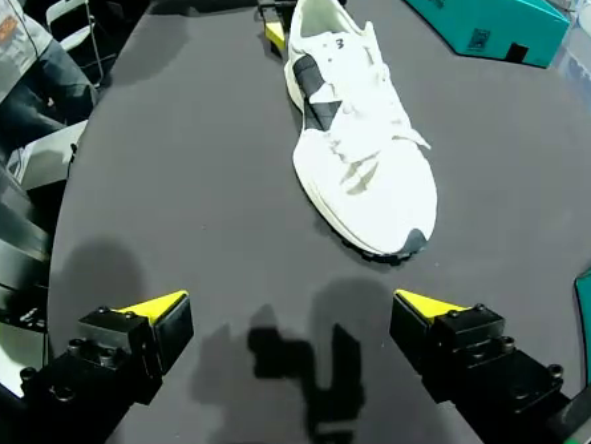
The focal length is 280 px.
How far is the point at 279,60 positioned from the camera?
35.4 cm

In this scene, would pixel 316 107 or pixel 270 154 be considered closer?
pixel 316 107

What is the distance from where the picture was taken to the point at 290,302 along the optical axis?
229 millimetres

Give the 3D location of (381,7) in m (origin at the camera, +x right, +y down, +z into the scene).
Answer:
(0.182, -0.432, 0.432)

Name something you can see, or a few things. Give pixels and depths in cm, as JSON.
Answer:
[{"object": "shoe", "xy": [360, 136], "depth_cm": 20.1}]

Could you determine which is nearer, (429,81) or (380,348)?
(380,348)

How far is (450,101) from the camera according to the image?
0.316 m

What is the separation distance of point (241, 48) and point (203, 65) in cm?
6.6

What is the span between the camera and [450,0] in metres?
0.313

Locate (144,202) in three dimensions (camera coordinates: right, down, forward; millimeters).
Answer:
(-162, -18, 271)

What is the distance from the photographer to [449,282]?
227mm

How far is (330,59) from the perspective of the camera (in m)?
0.220

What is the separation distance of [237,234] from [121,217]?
137 millimetres

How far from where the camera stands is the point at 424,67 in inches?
13.61

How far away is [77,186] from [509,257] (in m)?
0.515

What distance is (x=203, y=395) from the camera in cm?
19.6

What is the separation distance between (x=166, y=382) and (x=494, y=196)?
14.92 inches

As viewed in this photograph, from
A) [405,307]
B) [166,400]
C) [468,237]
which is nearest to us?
[405,307]
